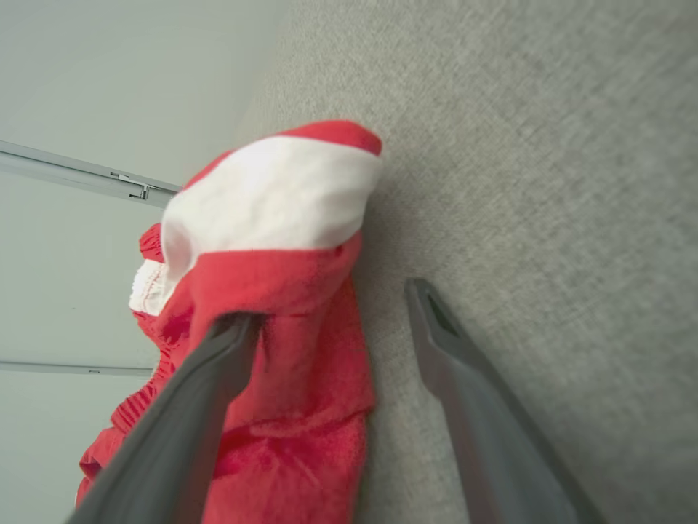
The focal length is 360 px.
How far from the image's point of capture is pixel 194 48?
57.3 cm

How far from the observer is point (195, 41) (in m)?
0.564

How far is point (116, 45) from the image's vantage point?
54.2cm

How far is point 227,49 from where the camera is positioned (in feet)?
1.914

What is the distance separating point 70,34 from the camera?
512 millimetres

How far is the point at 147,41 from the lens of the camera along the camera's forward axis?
0.548 metres
